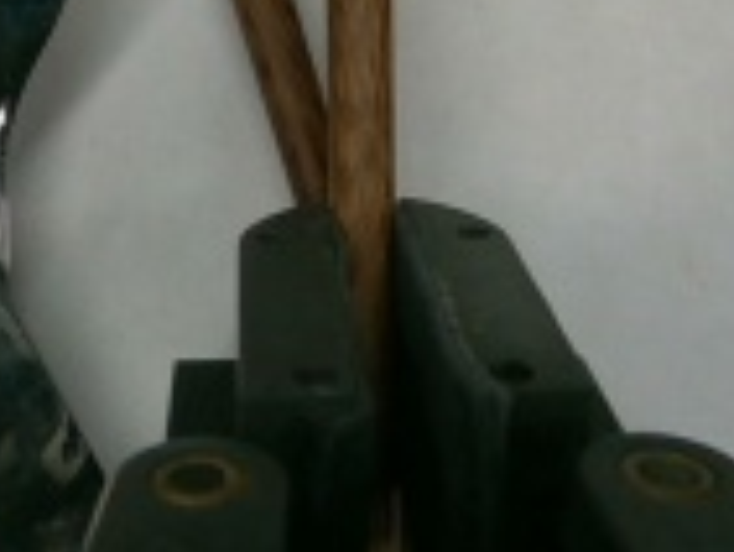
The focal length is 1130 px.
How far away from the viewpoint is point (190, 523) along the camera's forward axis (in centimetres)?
6.5

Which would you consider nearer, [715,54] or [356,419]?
[356,419]

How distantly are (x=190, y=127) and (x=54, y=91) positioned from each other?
0.049 feet

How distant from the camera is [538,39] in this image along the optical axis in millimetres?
126

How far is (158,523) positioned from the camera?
0.065 metres

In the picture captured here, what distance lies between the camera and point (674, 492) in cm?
7.1

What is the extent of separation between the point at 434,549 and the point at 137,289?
48 mm

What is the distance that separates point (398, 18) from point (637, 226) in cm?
3.5

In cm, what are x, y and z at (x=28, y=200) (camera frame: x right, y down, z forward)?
(-3.6, -0.8, 11.8)

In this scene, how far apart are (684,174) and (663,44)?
1.5 cm

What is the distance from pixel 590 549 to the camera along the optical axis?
0.228 feet

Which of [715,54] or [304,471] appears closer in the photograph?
[304,471]

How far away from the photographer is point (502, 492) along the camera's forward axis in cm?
7.6

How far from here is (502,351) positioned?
79mm

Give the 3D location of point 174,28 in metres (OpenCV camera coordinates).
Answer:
(-0.021, -0.027, 0.120)

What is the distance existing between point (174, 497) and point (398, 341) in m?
0.032

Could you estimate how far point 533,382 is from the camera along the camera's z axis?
0.076 meters

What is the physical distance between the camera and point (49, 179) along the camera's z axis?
0.118m

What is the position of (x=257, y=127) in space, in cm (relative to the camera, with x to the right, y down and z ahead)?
(-1.2, -1.6, 12.1)

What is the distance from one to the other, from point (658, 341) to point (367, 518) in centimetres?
6.1
